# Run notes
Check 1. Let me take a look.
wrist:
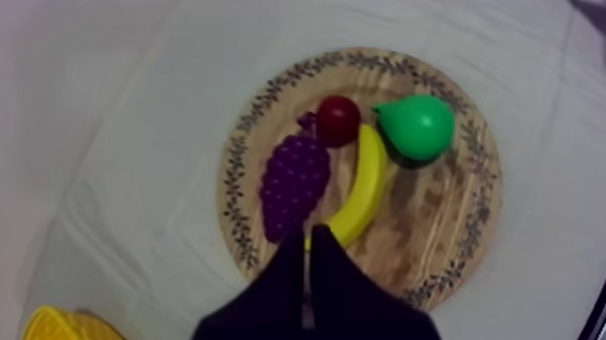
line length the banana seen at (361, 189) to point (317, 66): 16.9 cm.
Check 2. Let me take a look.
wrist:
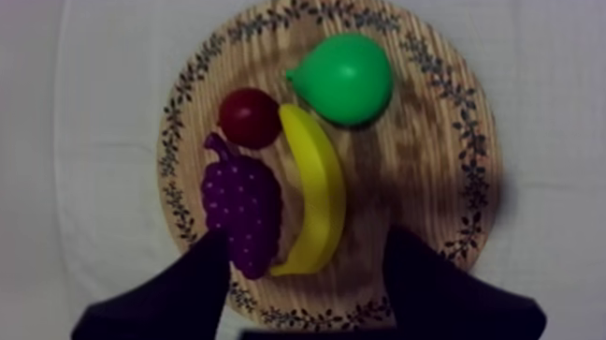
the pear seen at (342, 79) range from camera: 24.9 cm.
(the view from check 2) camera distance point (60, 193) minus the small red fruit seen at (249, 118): 14.4 cm.
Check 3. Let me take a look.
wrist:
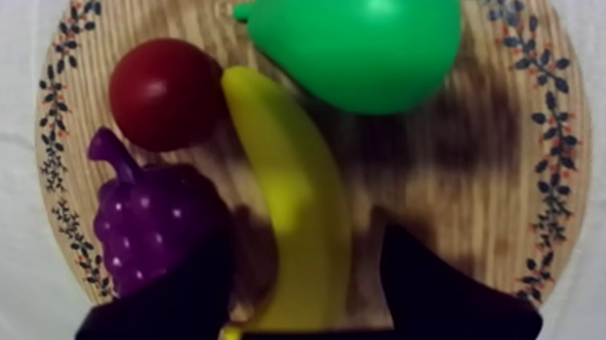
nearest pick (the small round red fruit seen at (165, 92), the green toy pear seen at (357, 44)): The green toy pear.
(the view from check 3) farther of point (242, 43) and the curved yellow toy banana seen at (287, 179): Point (242, 43).
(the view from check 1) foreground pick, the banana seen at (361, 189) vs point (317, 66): The banana seen at (361, 189).
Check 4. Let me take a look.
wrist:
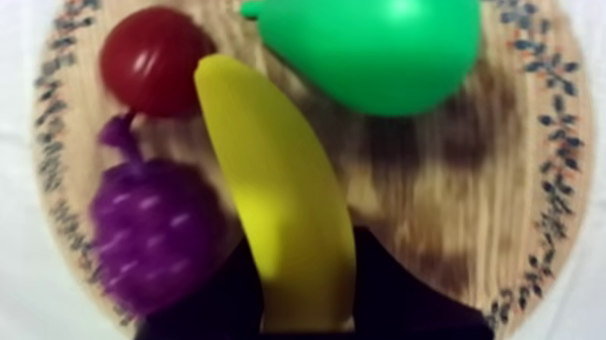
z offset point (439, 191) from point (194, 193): 2.3 cm.
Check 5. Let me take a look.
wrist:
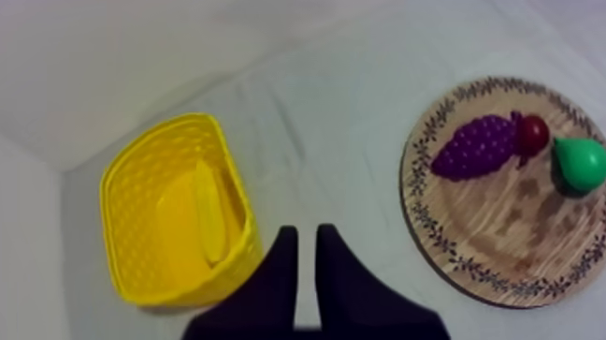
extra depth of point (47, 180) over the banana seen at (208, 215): 9.0 cm.
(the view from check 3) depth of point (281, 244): 15.3 cm.
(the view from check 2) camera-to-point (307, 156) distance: 28.6 cm.
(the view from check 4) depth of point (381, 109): 12.7 cm.
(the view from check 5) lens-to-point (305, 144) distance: 52.8 cm.
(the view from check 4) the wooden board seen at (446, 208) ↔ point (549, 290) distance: 9.1 cm.
